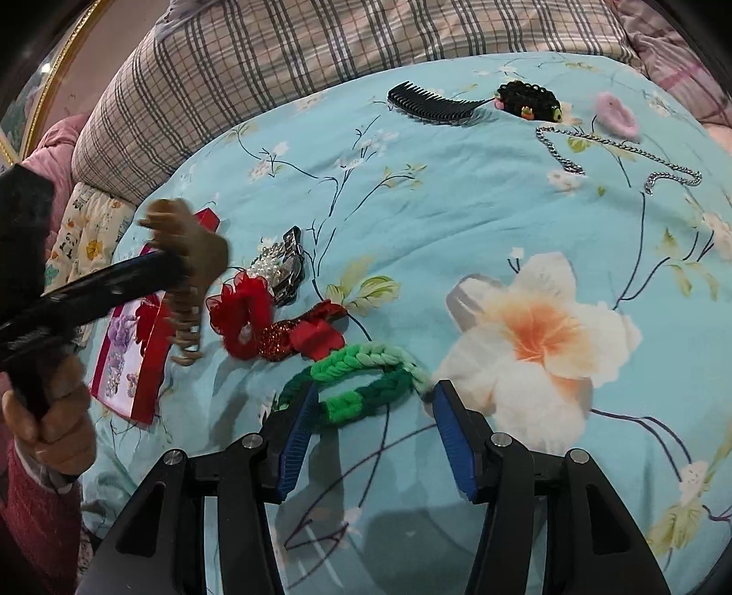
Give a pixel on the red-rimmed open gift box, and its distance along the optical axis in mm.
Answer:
(149, 362), 225 mm

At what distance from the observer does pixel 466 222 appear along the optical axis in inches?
6.39

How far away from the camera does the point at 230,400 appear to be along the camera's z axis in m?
0.178

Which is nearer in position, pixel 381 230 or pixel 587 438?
pixel 587 438

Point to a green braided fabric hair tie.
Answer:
[362,380]

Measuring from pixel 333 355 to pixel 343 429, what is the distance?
0.122 feet

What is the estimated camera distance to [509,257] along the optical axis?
13.9 cm

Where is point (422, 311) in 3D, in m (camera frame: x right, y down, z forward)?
(0.026, -0.001, 0.145)

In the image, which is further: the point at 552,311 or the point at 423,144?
the point at 423,144

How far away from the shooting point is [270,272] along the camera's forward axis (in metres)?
0.234

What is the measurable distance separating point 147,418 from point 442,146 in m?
0.388

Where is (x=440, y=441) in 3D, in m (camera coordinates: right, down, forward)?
(0.027, 0.050, 0.100)

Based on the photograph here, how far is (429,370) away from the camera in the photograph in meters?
0.125

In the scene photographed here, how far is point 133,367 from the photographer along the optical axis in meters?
0.272

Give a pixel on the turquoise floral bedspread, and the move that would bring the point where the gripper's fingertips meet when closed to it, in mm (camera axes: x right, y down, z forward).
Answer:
(458, 220), offset (54, -96, 37)

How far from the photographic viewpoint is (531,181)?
15.5 cm

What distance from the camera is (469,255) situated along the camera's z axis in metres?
0.150

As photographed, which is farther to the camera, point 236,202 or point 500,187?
point 236,202

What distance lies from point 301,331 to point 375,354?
0.162 ft

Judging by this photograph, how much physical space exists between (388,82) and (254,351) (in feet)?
1.309
